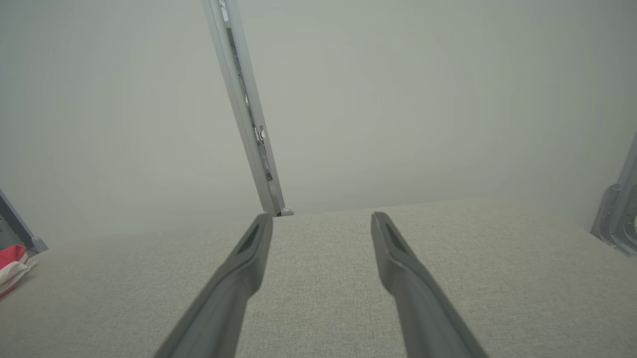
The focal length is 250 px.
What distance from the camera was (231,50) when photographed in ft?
2.048

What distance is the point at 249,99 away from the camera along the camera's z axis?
66.9 cm

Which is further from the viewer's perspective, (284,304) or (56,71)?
(56,71)

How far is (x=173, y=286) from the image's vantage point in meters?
0.327

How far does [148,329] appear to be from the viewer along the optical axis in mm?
268

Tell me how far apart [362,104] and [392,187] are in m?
0.253

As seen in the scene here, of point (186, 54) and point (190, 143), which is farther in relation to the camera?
point (190, 143)

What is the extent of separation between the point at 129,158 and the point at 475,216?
3.063 feet

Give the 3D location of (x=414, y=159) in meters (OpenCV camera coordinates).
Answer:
(0.268, -0.108, 0.680)

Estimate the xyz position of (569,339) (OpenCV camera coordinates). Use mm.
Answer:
(217, 122, 198)

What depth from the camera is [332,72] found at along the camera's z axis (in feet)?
2.017

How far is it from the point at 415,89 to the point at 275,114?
1.208ft

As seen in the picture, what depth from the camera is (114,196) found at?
2.699 ft

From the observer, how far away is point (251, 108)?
67.6cm

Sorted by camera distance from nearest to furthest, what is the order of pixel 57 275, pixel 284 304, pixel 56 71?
pixel 284 304
pixel 57 275
pixel 56 71

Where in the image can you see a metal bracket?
[617,214]

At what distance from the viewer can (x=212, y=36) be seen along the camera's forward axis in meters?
0.603

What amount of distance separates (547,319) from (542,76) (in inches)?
24.13

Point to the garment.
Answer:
(14, 266)
